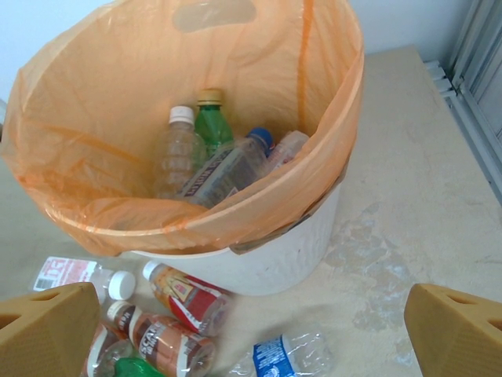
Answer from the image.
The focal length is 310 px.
the white-capped bottle seen at (180, 149) left or right of hand = left
the white cap seen at (122, 283) left or right of hand = left
lateral correction for the blue cap seen at (260, 133) (centimetres) = 1.0 right
the white-capped bottle seen at (180, 149) along-axis offset from the jaw tips (centimetres) = 26.5
distance camera to the blue cap seen at (260, 133) (centimetres) = 37.2
the white cap seen at (122, 283) distance along gripper axis (centimetres) = 26.0
